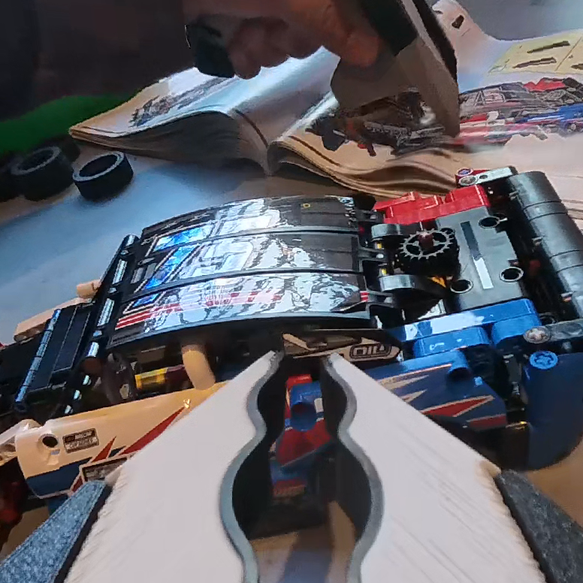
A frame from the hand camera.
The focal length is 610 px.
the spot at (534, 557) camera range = 2.9 inches
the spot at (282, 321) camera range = 7.3 inches
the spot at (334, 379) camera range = 4.8 inches
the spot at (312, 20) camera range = 14.1 inches
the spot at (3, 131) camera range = 21.8 inches
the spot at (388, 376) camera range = 7.0 inches
